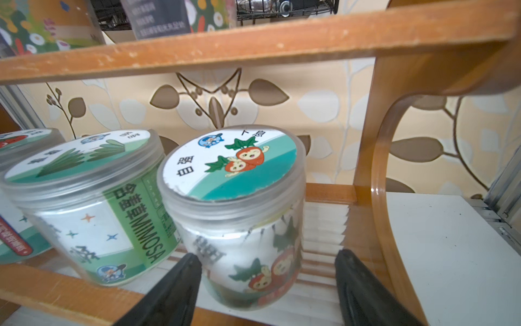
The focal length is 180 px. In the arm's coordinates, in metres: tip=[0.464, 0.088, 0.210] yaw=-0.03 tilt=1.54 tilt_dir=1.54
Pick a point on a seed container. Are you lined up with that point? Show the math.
Seed container: at (233, 175)
Where the gripper would land if lowered straight down: (265, 263)
Error right in the picture: about -0.012 m
Error up in the picture: about 0.017 m
Picture right, in the arm's axes = (cos(yaw), sin(yaw)) = (cos(-0.03), sin(-0.03)) = (1.000, -0.030)
Picture up, in the arm's axes = (-sin(yaw), cos(yaw)) = (0.030, 1.000)
Move = error right * picture right + error up * picture up = -0.012 * (1.000, -0.030) + 0.017 * (0.030, 1.000) = (-0.011, 0.017) m
Target = tip + move = (0.464, 0.088) + (-0.011, 0.017) = (0.453, 0.105) m
Distance to move = sqrt((-0.011)^2 + 0.017^2) = 0.02025 m
Lined up (within 0.02 m)? 0.02025 >= 0.02, so no
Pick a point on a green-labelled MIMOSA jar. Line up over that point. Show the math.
Green-labelled MIMOSA jar: at (93, 197)
Where the gripper would land if lowered straight down: (265, 263)
Error right in the picture: about -0.096 m
Error up in the picture: about 0.021 m
Picture right, in the arm's axes = (cos(yaw), sin(yaw)) = (cos(-0.03), sin(-0.03)) = (1.000, -0.030)
Picture up, in the arm's axes = (-sin(yaw), cos(yaw)) = (0.030, 1.000)
Move = error right * picture right + error up * picture up = -0.096 * (1.000, -0.030) + 0.021 * (0.030, 1.000) = (-0.095, 0.024) m
Target = tip + move = (0.464, 0.088) + (-0.095, 0.024) = (0.369, 0.112) m
Distance to move = sqrt((-0.095)^2 + 0.024^2) = 0.098 m
Lined up already (within 0.02 m)? 0.098 >= 0.02, so no
